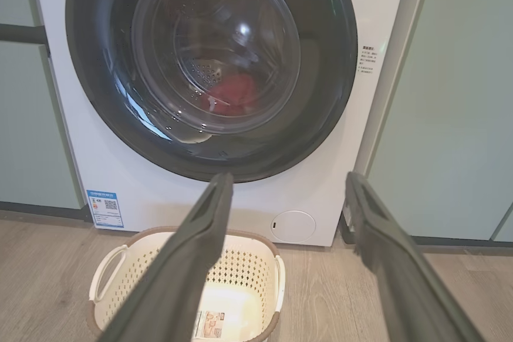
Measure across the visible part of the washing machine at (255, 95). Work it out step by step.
Actual size ≈ 61.7 cm
Edges: (58, 95), (373, 95)
Size in pixels = 373 - 58 = 315 px
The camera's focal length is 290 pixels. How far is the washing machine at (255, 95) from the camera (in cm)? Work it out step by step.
Depth = focal length · actual size / size in pixels = 290 · 61.7 / 315 = 56.8 cm
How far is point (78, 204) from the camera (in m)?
0.694
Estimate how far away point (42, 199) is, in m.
0.685
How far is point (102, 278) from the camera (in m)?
0.496
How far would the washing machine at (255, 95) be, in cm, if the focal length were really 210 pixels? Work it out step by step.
Depth = focal length · actual size / size in pixels = 210 · 61.7 / 315 = 41.1 cm
